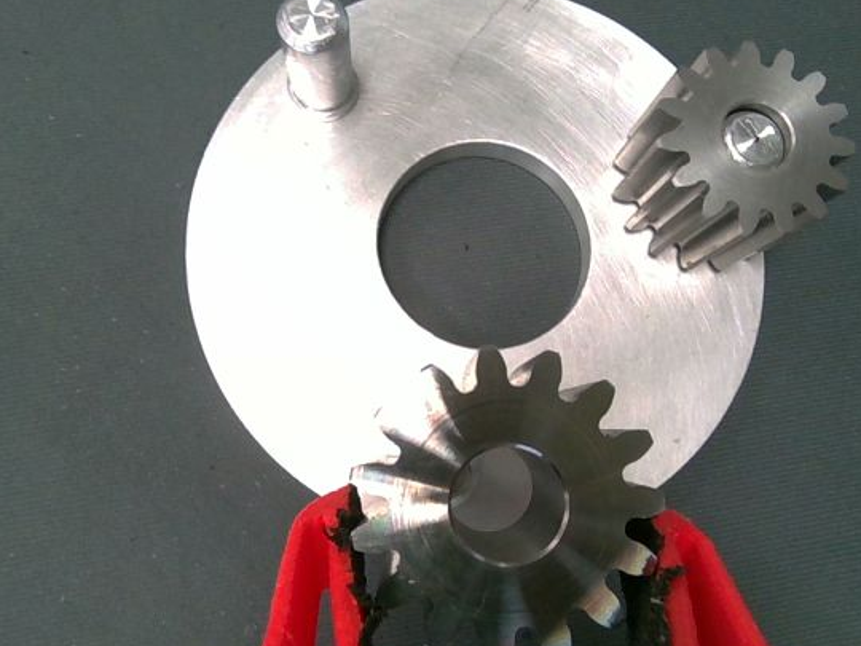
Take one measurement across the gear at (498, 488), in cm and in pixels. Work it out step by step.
Actual span ≈ 3.9 cm
Endpoints: (422, 388), (600, 623)
Span in the image = √((600 − 422)² + (623 − 388)²) = 295 px
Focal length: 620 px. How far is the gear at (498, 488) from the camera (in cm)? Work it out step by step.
Depth = focal length × actual span ÷ span in the image = 620 × 3.9 ÷ 295 = 8.2 cm
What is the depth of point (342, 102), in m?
0.138
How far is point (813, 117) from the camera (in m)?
0.122
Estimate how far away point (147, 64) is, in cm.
14.7
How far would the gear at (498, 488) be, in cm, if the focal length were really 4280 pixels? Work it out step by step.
Depth = focal length × actual span ÷ span in the image = 4280 × 3.9 ÷ 295 = 56.6 cm
